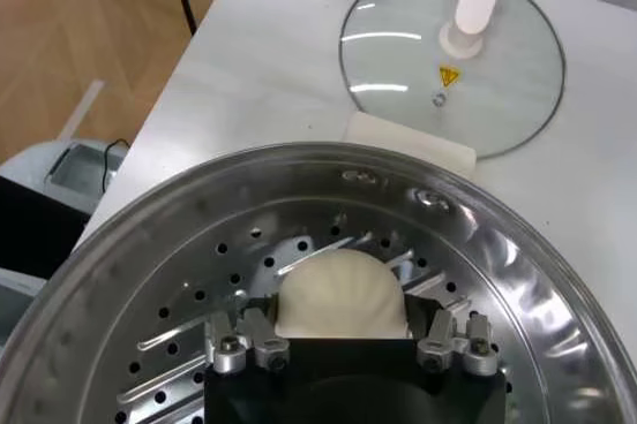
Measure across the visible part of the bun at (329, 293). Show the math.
Physical size ~ 8.0 cm
Opposite edges: (278, 293), (403, 293)
Size in the image = 403 - 278 = 125 px
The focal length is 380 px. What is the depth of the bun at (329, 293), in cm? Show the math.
Depth = focal length * physical size / size in the image = 380 * 8.0 / 125 = 24.3 cm
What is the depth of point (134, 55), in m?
1.367
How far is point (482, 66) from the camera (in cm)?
46.6
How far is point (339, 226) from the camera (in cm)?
26.1
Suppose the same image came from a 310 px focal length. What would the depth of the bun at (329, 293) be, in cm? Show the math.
Depth = focal length * physical size / size in the image = 310 * 8.0 / 125 = 19.8 cm
